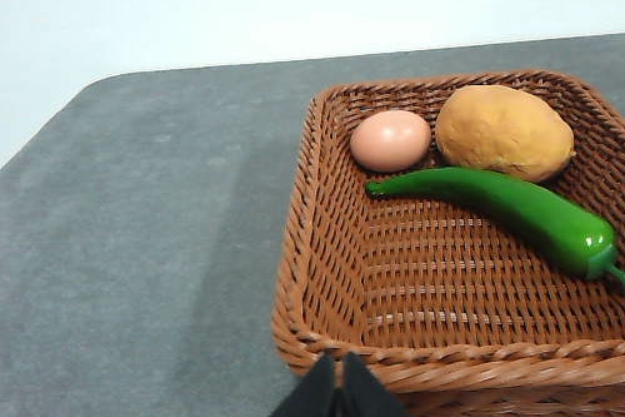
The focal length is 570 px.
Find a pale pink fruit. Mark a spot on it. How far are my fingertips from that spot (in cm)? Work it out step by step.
Where the fingertips would meet: at (344, 370), depth: about 12.3 cm
Pale pink fruit: at (389, 140), depth: about 39.3 cm
Forward = object depth - fingertip depth = 39.3 - 12.3 = 27.0 cm
Right of the fingertips: about 3.4 cm
Down from the fingertips: about -9.4 cm
Total distance = sqrt(forward^2 + right^2 + down^2) = sqrt(27.0^2 + 3.4^2 + (-9.4)^2) = 28.8 cm
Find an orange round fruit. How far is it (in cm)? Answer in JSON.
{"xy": [504, 132], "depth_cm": 35.4}
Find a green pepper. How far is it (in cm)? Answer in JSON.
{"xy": [518, 212], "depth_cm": 31.8}
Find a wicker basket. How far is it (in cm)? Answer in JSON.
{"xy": [343, 247], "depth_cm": 31.1}
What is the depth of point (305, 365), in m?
0.20
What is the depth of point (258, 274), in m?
0.34
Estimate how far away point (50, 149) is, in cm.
51.9
